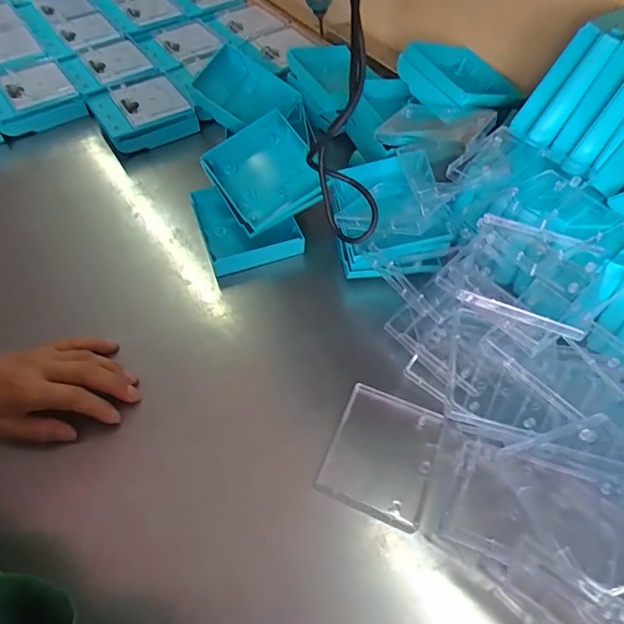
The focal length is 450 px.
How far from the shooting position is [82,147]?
56.9cm

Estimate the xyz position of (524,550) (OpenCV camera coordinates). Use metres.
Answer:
(0.155, 0.174, 0.326)

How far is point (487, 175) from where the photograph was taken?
404 mm

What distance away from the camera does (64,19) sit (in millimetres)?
702

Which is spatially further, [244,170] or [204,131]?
[204,131]

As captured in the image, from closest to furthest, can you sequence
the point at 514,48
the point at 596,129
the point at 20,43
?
the point at 596,129 → the point at 514,48 → the point at 20,43

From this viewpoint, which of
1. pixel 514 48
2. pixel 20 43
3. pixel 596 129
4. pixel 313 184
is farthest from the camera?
pixel 20 43

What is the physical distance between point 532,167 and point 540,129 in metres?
0.03

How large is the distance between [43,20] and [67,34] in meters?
0.06

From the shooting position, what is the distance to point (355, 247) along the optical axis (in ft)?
1.45

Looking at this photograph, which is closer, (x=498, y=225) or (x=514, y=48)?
(x=498, y=225)

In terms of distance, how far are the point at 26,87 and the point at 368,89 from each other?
463 mm

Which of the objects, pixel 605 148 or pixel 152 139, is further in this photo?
pixel 152 139

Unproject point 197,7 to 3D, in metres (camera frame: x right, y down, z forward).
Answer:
(-0.194, -0.514, 0.756)

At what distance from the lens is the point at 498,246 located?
0.40 m

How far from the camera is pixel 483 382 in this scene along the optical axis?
403 mm

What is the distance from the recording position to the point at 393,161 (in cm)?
48.3

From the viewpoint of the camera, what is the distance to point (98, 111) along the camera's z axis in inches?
23.02

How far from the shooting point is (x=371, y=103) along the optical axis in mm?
541

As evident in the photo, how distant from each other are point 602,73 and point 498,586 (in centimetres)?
40.6

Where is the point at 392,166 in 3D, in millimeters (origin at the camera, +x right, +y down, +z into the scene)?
(87, -159, 487)

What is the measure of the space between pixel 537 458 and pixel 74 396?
0.37 m

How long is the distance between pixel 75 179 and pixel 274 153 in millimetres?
250
